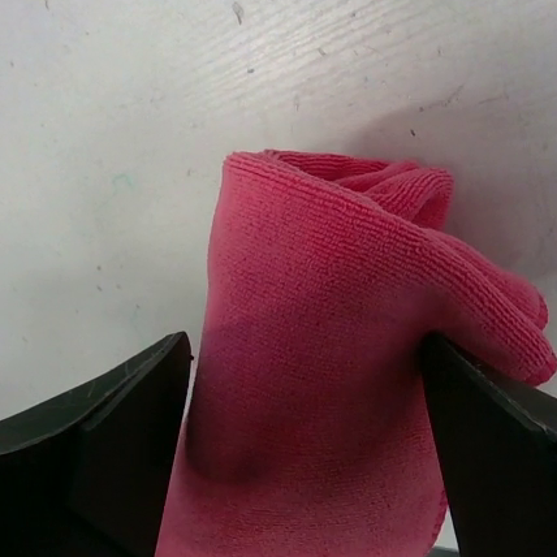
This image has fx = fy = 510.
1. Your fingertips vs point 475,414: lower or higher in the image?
higher
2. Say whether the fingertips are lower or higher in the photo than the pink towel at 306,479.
higher
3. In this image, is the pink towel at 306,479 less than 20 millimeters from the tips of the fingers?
no
